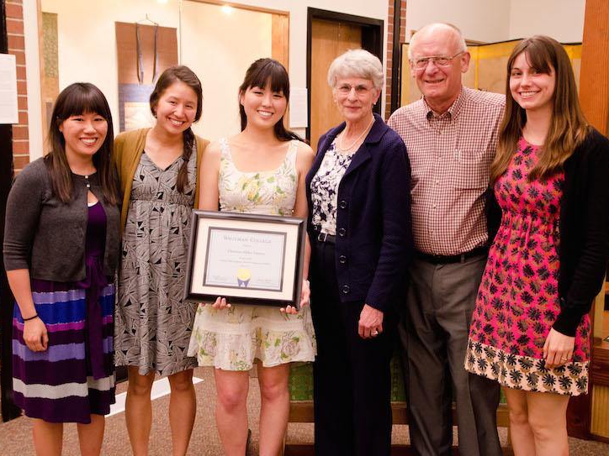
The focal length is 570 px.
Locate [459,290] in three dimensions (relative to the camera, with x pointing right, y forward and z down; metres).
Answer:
(0.58, 2.10, 0.23)

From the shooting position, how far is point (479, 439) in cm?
215

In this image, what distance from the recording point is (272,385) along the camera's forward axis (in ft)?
7.18

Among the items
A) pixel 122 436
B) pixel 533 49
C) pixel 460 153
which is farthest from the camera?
pixel 122 436

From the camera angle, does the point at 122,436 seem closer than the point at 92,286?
No

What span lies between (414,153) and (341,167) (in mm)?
306

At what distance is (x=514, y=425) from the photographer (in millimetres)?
1972

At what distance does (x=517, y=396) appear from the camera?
1.92 meters

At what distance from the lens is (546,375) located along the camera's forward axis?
1.78 m

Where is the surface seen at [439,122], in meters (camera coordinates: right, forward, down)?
(0.51, 2.15, -0.40)

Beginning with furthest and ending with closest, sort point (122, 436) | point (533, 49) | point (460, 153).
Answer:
point (122, 436), point (460, 153), point (533, 49)

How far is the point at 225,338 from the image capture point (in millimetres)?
2100

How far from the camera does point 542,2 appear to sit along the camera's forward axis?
648cm

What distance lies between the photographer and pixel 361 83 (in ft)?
6.71

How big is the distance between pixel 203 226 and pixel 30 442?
5.66 feet

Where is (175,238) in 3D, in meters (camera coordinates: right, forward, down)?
(-0.51, 2.24, 0.04)

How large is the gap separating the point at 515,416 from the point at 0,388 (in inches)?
104

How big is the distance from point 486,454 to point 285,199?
4.03 ft

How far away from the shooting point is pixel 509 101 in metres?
1.92

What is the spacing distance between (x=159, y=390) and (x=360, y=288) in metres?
2.00

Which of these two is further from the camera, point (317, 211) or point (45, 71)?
point (45, 71)

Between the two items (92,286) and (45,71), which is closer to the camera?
(92,286)

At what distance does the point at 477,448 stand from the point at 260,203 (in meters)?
1.25
